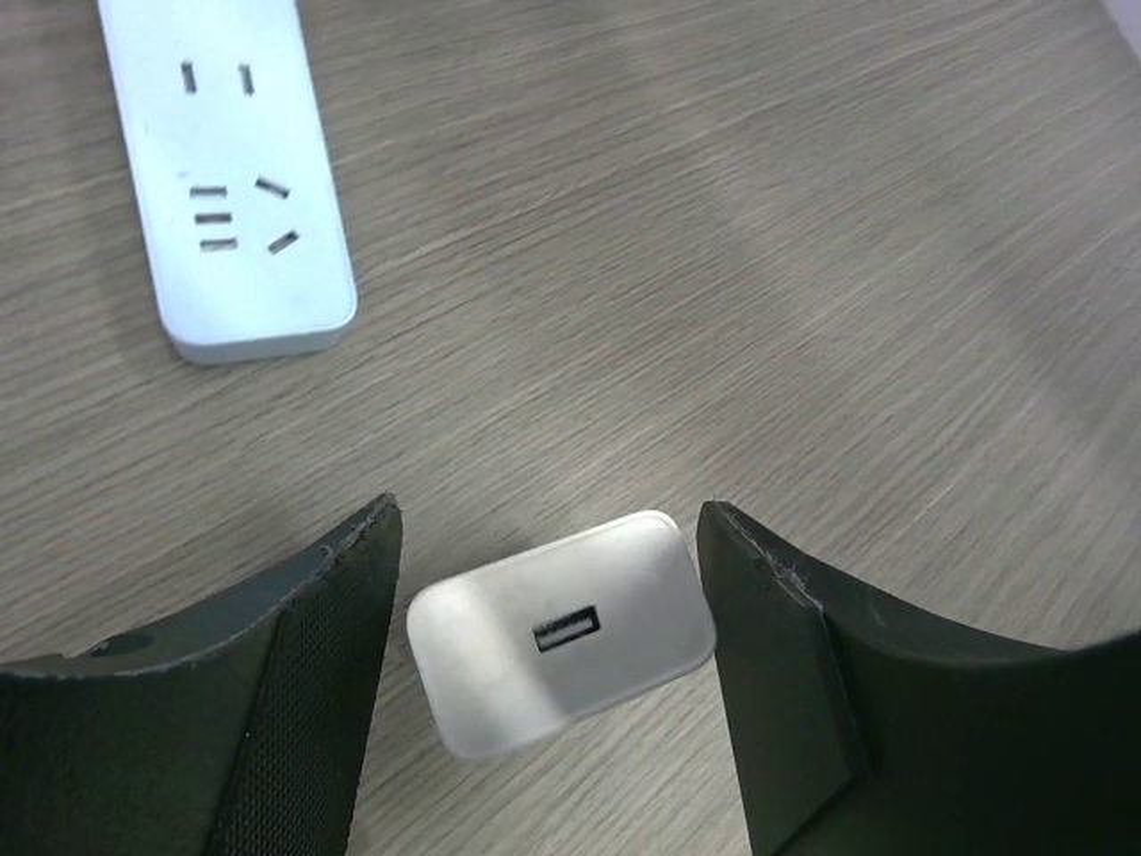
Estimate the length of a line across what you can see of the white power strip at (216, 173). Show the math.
True span ≈ 4.5 cm
Edges: (136, 189), (327, 152)
Span in pixels = √((327 - 136)² + (189 - 152)²) = 195 px
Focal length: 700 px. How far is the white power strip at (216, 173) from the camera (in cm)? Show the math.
Distance from the camera = focal length × true span / span in pixels = 700 × 4.5 / 195 = 16.2 cm
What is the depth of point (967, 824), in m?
0.060
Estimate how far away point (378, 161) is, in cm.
21.6
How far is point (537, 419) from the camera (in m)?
0.214
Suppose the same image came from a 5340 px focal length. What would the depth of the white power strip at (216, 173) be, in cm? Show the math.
Distance from the camera = focal length × true span / span in pixels = 5340 × 4.5 / 195 = 123.2 cm
